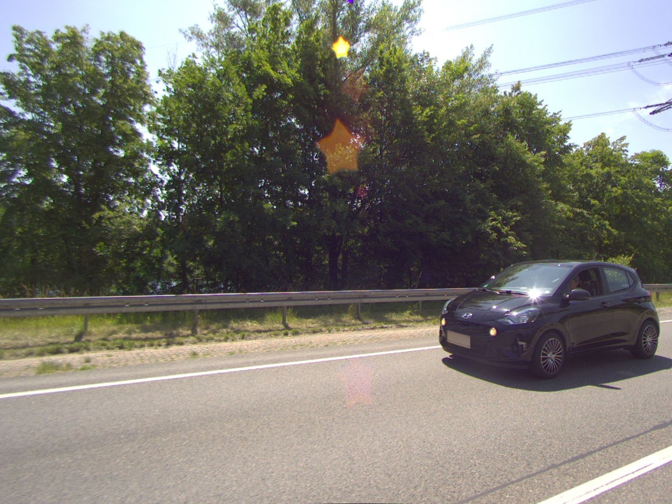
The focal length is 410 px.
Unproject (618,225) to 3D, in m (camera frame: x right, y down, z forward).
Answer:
(17.46, -1.59, 24.42)

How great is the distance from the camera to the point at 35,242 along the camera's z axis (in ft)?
42.0

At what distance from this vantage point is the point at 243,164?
1242cm

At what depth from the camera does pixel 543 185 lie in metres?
21.7

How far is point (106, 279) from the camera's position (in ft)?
42.0

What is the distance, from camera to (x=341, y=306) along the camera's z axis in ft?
41.6

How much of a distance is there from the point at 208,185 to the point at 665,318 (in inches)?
519

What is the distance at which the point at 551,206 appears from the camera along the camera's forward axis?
18.3 meters

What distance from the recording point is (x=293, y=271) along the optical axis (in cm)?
1661

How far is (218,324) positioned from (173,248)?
3.20 metres

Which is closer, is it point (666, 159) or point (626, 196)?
point (626, 196)

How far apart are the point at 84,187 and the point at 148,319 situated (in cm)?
760

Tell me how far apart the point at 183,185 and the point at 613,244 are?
81.6 feet

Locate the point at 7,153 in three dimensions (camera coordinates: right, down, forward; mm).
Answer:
(-9985, -2879, 13403)

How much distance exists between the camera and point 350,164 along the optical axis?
49.2 feet

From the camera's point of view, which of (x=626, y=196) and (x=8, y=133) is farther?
(x=626, y=196)

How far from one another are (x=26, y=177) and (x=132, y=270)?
5.46 metres

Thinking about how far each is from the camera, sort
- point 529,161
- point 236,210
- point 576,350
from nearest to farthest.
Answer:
point 576,350 → point 236,210 → point 529,161

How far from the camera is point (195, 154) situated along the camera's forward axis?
1393cm

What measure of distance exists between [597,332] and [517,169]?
1485cm

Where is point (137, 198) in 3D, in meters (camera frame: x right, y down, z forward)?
(-7.76, -2.00, 16.89)

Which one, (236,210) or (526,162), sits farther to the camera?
(526,162)

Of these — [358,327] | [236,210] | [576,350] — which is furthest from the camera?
[236,210]
